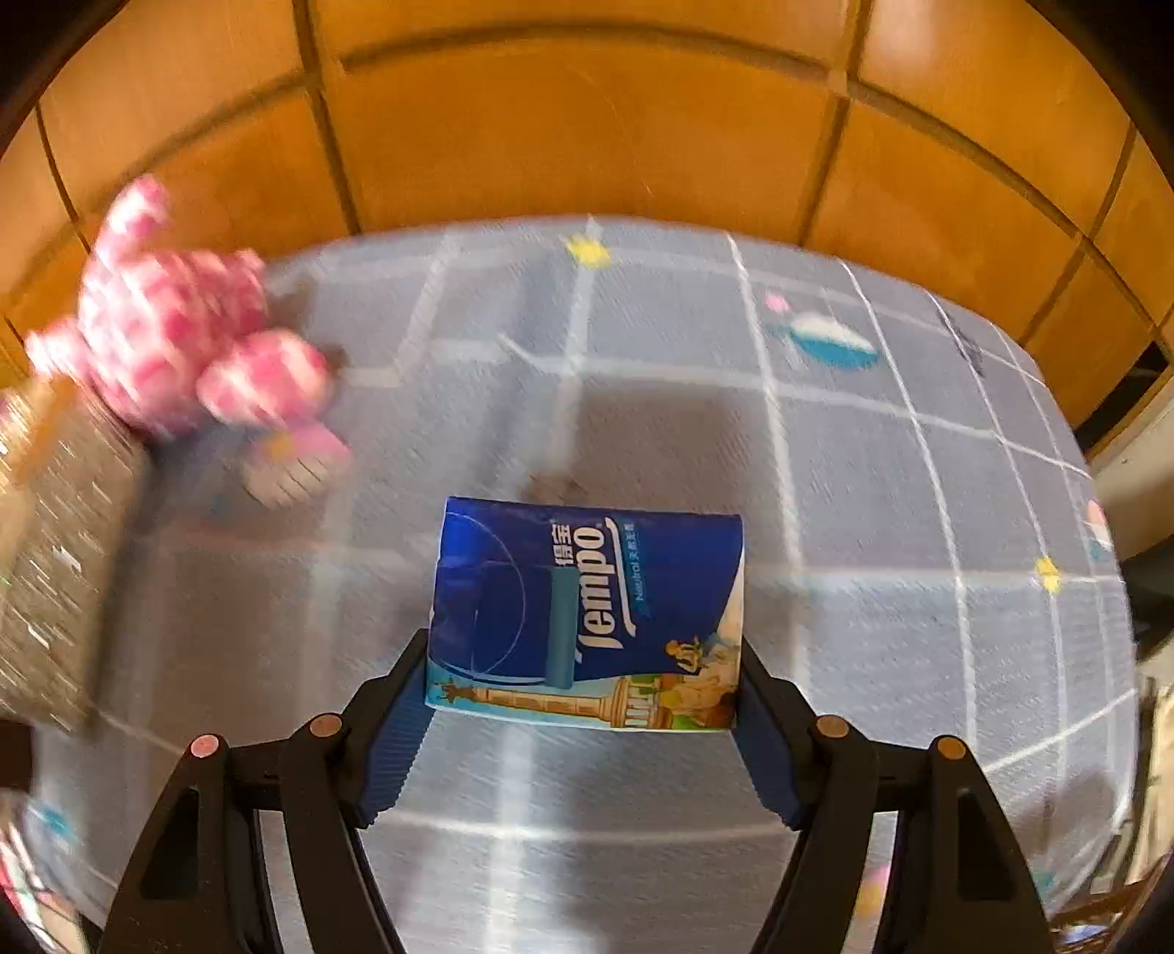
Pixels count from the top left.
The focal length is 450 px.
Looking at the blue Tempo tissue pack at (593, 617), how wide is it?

5 cm

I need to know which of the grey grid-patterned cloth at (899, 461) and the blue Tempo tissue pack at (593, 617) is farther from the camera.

The grey grid-patterned cloth

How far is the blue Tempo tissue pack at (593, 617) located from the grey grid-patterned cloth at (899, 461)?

23 cm

